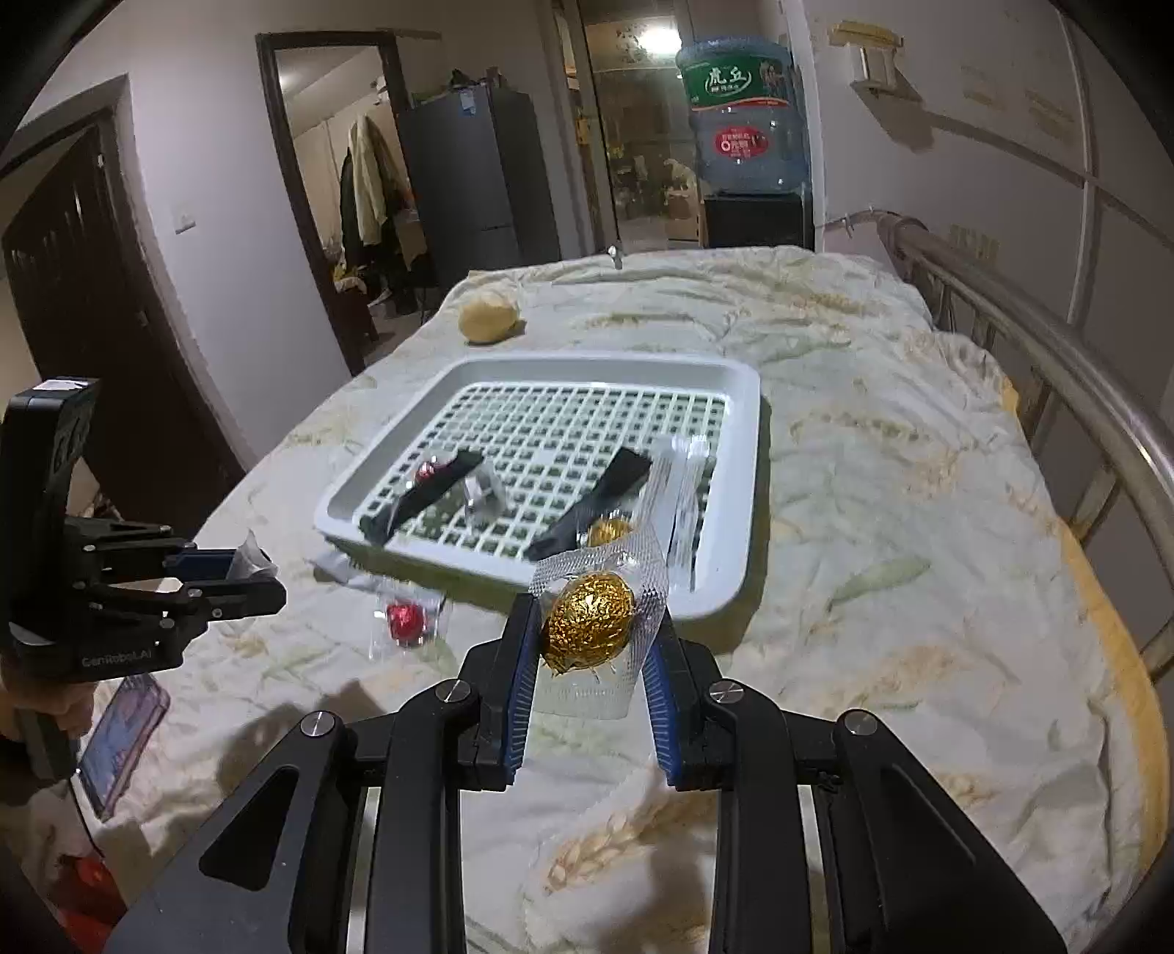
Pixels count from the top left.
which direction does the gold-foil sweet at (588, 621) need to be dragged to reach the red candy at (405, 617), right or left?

left

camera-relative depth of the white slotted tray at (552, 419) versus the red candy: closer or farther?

farther

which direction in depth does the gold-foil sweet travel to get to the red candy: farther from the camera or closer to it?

farther

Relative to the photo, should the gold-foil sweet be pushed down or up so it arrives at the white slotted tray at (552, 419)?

up

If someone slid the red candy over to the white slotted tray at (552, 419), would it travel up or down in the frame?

up

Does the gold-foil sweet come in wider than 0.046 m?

no

